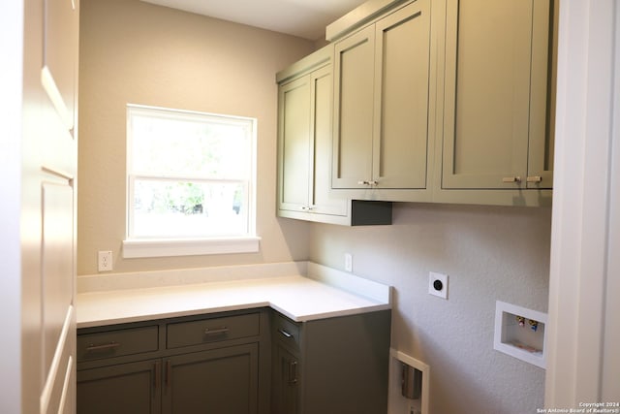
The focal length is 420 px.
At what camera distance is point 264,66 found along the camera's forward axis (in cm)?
292

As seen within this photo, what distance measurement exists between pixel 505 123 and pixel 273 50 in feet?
6.63

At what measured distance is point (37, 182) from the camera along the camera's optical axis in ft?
1.86

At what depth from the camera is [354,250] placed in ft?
8.68

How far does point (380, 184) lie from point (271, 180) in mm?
1240

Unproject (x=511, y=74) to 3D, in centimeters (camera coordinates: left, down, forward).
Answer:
(-63, -42, 131)

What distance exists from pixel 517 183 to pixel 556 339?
28.2 inches

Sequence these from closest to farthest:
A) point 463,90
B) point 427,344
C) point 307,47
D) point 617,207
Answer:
point 617,207, point 463,90, point 427,344, point 307,47

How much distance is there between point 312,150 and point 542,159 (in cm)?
147

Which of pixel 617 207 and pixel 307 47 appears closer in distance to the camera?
pixel 617 207

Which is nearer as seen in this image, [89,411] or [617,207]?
[617,207]

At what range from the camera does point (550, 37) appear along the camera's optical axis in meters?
1.18

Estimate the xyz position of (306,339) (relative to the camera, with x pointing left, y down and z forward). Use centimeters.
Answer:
(2, 67, 210)

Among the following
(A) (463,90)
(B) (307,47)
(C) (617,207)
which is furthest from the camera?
(B) (307,47)

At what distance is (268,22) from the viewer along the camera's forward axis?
2791mm

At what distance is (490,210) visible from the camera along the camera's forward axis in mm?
1751

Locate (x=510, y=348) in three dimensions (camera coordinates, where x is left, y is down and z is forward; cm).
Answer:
(-79, 56, 166)

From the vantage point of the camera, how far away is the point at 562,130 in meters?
0.67

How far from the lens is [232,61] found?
2803mm

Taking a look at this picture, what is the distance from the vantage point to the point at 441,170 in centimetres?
156

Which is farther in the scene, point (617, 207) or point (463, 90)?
point (463, 90)

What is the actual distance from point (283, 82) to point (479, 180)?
183cm

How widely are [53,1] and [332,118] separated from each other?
165 centimetres
